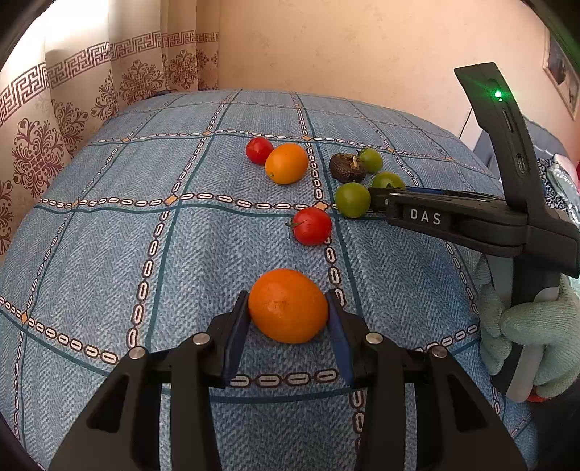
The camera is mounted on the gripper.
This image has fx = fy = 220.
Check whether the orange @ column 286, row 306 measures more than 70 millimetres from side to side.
no
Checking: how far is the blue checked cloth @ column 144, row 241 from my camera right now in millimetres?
about 137 millimetres
